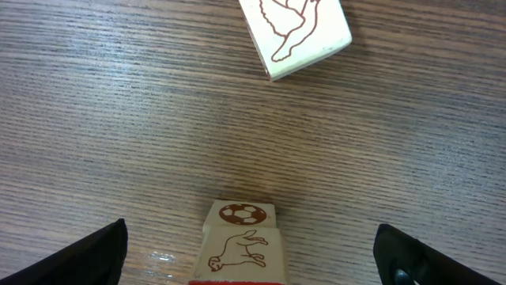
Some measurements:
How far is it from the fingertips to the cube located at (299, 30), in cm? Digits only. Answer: 7.6
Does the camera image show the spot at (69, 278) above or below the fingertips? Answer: below
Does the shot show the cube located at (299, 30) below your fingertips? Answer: no
